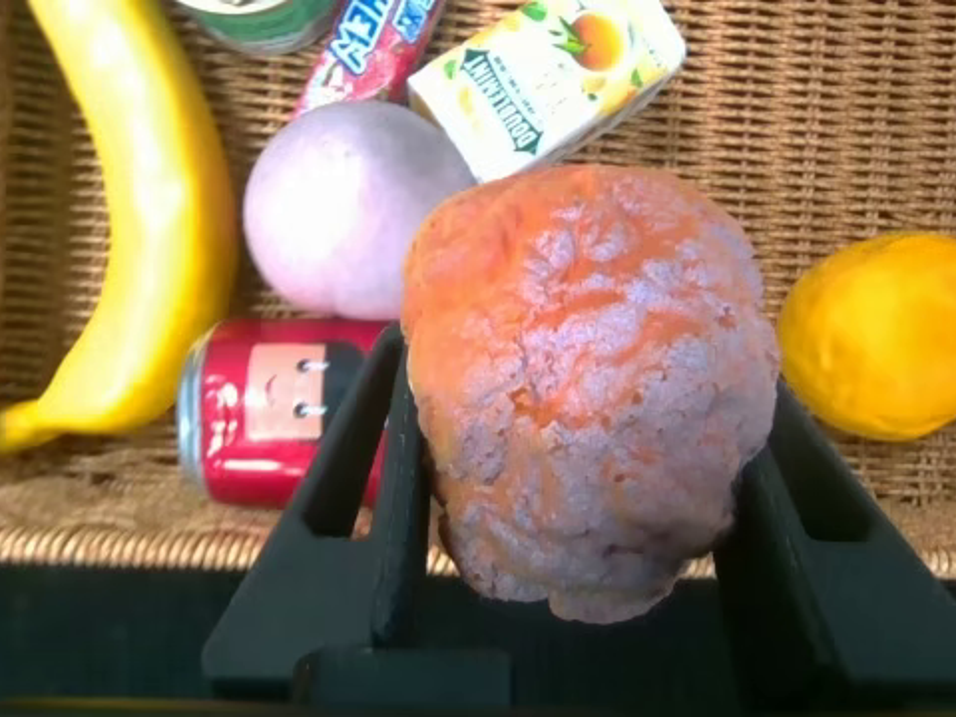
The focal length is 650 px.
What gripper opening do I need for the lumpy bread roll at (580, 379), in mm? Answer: My estimate is 53 millimetres.
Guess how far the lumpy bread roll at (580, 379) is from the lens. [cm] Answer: Estimated at 8.4 centimetres.
